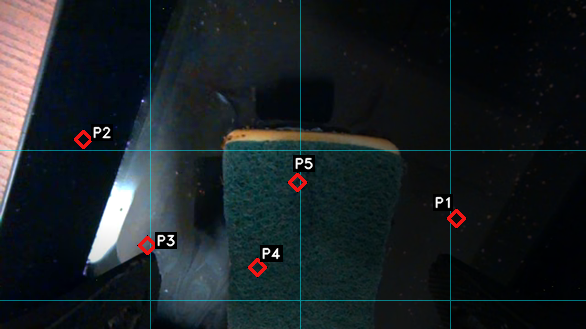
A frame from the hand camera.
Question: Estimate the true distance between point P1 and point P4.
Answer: 0.085m

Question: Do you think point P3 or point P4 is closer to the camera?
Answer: Point P4

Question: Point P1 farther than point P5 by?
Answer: 0.029m

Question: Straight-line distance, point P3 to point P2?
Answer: 0.053m

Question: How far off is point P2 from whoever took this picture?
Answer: 0.091m

